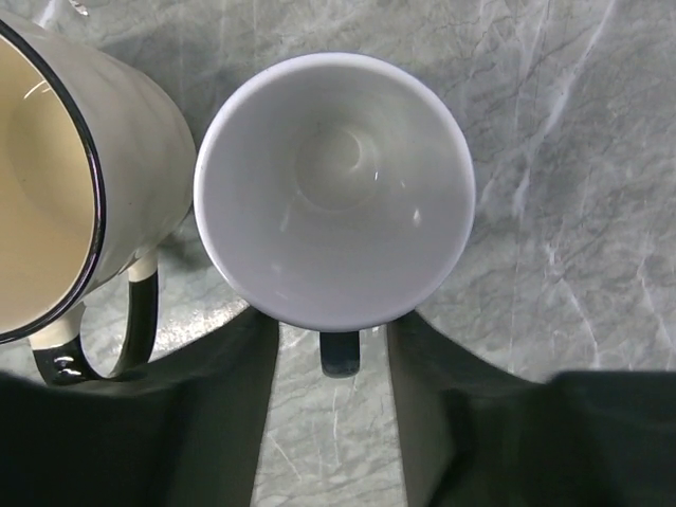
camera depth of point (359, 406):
219mm
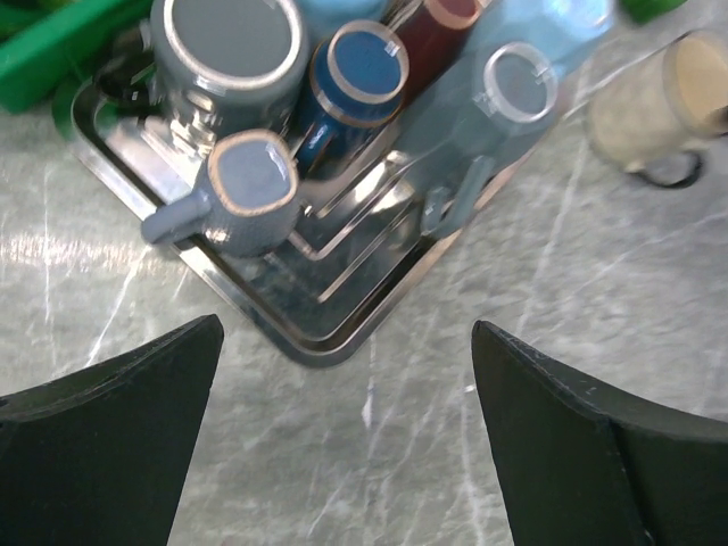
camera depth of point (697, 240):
458mm
